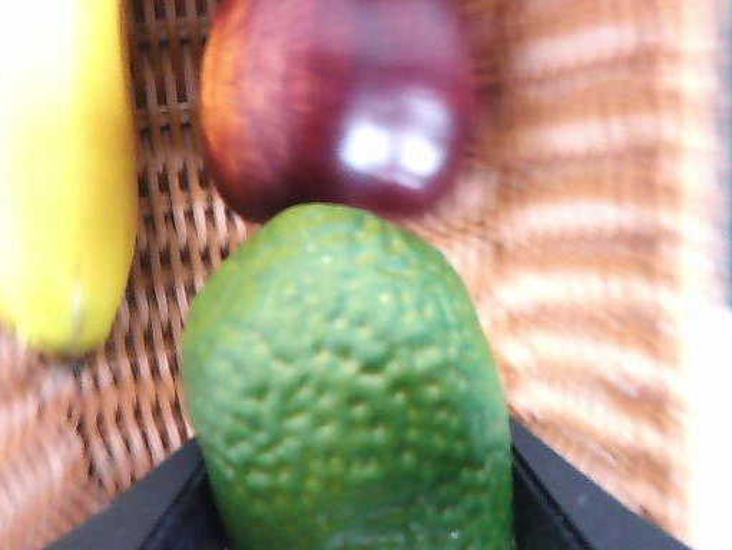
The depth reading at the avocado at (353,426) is 8.8 cm.
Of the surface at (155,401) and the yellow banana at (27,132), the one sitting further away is the surface at (155,401).
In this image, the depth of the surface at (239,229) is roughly 19.0 cm.
